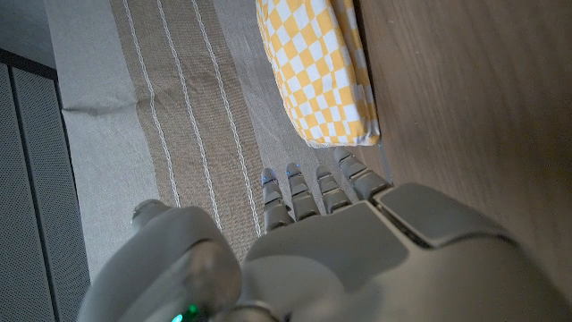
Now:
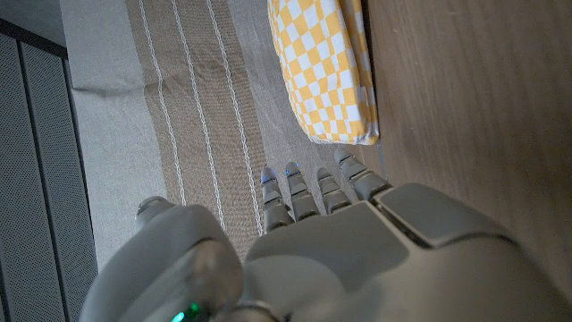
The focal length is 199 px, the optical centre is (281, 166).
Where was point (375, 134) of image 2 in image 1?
[376, 133]
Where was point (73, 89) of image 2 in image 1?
[64, 110]
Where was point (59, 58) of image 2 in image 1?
[51, 81]
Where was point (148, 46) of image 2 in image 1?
[139, 62]
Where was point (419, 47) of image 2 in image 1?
[420, 35]
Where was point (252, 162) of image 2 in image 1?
[249, 172]
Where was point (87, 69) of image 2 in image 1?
[77, 89]
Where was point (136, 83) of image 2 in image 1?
[127, 100]
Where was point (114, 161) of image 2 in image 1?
[107, 180]
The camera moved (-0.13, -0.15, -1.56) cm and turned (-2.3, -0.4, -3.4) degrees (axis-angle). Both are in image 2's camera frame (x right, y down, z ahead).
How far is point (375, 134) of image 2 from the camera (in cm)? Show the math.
Match in image 1: (376, 133)
Lens distortion: small
With the camera's turn undone = (376, 133) rotated by (2.3, 0.4, 3.4) degrees = (380, 130)
Disparity in x = 380 - 375 = 5 px, too small to triangulate
Estimated depth ~ 26.5 cm
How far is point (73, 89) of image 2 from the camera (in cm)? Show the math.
Match in image 1: (64, 110)
Lens distortion: small, but non-square pixels can throw off triangulation
Estimated depth ~ 65.7 cm
